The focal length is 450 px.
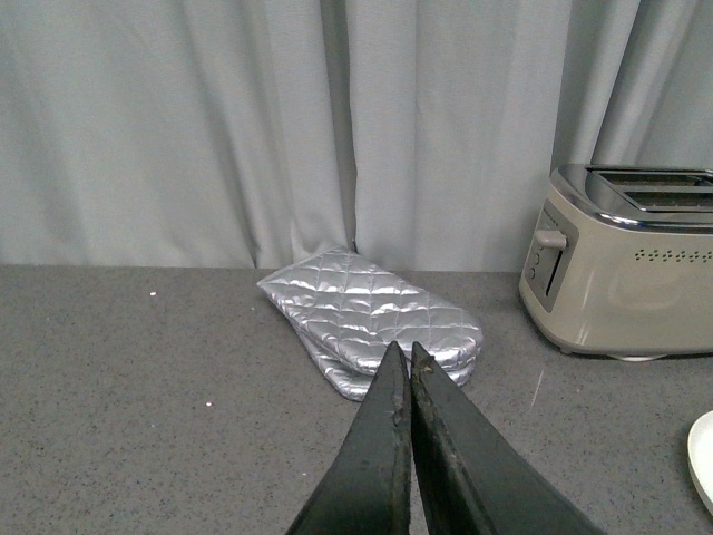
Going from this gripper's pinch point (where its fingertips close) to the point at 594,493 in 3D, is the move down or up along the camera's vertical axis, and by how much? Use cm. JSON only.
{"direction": "down", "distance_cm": 16.9}

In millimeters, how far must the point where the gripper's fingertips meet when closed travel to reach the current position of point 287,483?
327

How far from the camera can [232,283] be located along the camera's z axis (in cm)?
64.5

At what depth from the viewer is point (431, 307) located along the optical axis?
0.527 meters

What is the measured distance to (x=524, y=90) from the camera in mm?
538

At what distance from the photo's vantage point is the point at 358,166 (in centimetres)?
56.6

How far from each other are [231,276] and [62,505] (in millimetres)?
358

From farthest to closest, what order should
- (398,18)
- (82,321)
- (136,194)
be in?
(136,194) → (82,321) → (398,18)

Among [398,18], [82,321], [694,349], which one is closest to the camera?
[398,18]

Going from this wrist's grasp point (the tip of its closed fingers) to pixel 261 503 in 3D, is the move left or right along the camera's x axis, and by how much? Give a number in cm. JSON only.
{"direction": "left", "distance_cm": 8.8}

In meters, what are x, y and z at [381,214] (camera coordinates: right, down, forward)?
(0.035, -0.081, 0.607)

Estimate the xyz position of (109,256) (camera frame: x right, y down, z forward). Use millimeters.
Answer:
(-372, -26, 668)

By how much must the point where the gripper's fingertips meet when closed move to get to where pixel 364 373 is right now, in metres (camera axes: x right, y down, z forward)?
(-0.001, 0.081, 0.341)

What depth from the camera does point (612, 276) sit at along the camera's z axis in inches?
17.82

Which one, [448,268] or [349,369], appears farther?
[448,268]

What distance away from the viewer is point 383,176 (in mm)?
575

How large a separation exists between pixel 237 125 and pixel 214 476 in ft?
1.350

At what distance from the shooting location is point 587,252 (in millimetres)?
451

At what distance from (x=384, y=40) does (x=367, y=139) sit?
111 millimetres

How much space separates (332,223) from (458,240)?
189mm

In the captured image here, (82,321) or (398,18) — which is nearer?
(398,18)

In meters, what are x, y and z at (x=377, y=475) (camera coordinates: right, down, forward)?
(0.003, 0.028, 0.062)

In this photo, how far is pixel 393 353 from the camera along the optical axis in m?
0.092

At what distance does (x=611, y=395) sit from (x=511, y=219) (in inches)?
10.48

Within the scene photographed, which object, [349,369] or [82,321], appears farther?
[82,321]

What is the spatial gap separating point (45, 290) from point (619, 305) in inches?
28.78

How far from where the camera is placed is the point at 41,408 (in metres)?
0.439
